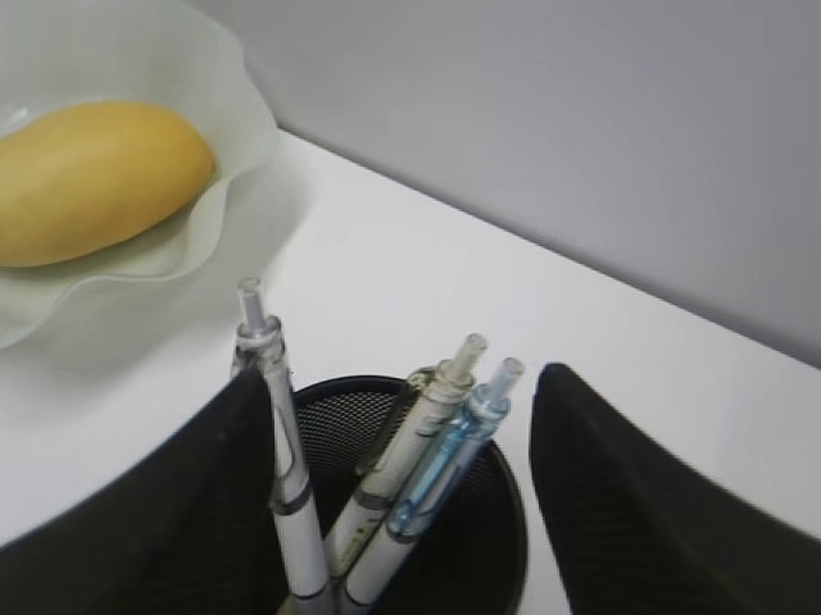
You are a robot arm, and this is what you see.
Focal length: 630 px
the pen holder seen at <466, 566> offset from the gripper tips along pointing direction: 0.038 meters
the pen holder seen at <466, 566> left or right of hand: right
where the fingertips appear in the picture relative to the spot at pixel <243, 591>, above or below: above
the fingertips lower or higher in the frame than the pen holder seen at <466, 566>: higher
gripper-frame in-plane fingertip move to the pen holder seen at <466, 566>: right 0.018 meters; down 0.084 meters
